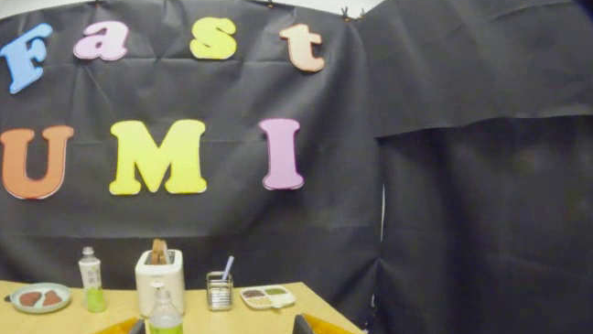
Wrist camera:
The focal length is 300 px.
Question: Tell me if the spot at pixel (430,142) is farther away than the small white tray at (267,296). If something is missing from the image, reply "n/a".
Answer: yes

Question: How far does the camera sit from the plate at (39,296)? (in meters) Digits only. If something is missing from the image, reply "n/a".
Answer: 0.532

Question: What's the depth of the white toaster in this frame? (in meters) Digits only. If something is missing from the image, reply "n/a".
Answer: 0.616

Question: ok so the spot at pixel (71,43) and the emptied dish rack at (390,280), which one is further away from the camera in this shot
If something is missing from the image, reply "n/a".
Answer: n/a

